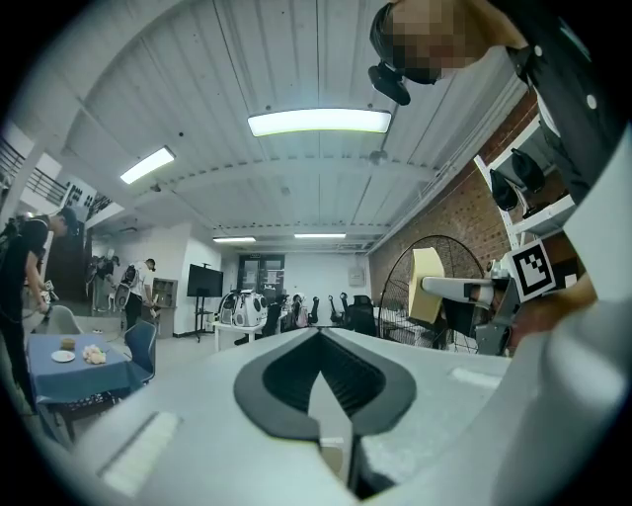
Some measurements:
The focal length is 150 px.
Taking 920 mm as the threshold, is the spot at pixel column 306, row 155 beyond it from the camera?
Yes
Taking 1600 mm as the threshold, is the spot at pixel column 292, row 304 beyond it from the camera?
Yes
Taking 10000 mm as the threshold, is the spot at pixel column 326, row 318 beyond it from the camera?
No
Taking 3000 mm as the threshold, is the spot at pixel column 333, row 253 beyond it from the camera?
Yes
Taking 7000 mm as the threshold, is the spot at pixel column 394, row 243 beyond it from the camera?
No
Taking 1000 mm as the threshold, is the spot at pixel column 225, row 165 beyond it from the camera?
Yes
